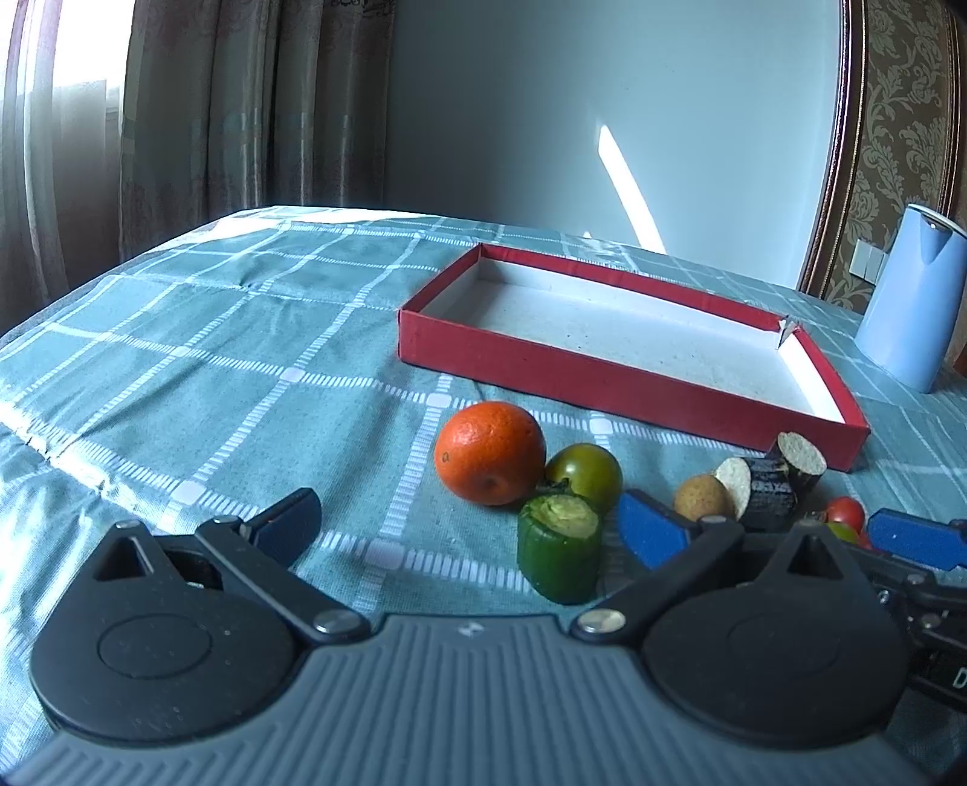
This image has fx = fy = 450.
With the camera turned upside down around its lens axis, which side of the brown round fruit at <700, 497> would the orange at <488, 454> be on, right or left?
right

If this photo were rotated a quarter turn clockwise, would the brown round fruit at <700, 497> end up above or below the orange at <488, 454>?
below

